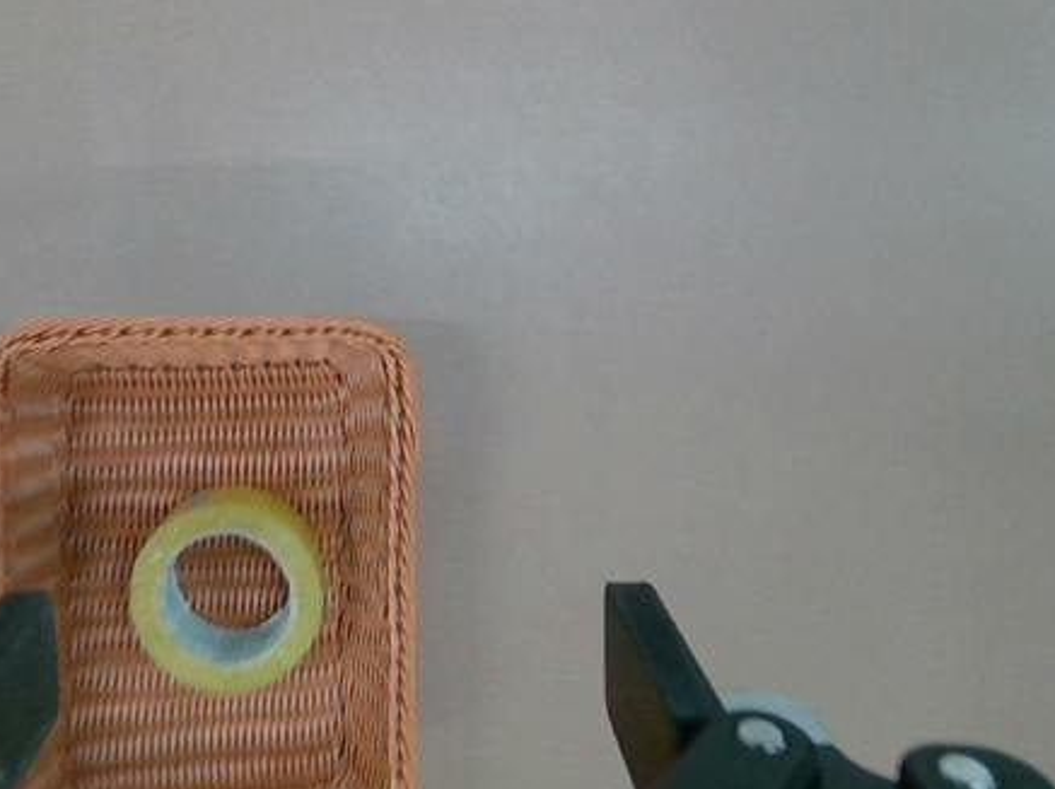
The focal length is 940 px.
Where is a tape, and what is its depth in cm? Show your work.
Location: (211, 657)
Endpoints: (225, 488), (225, 691)
Apparent size = 691 - 488 = 203 px
True size ≈ 11.6 cm
Distance from the camera = focal length · true size / apparent size = 940 · 11.6 / 203 = 53.7 cm
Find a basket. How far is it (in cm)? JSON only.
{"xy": [109, 416], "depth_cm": 57.2}
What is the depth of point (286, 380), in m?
0.580
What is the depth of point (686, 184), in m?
0.610
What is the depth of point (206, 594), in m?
0.580
